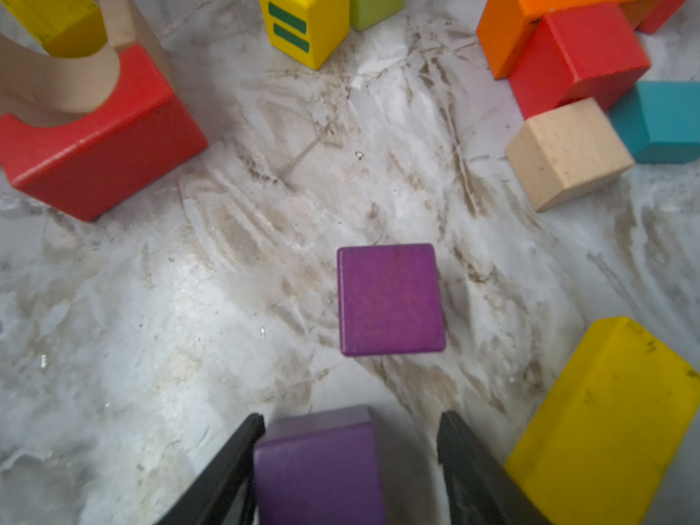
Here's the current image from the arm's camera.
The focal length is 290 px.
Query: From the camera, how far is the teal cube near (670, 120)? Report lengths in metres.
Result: The depth is 0.115 m.
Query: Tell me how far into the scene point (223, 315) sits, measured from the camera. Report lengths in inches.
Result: Around 4.3 in.
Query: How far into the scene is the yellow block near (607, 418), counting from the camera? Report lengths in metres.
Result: 0.087 m.
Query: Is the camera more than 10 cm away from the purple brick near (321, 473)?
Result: No
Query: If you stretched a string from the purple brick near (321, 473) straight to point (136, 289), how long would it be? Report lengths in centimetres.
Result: 9.3 cm
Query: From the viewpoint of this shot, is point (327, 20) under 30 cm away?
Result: Yes
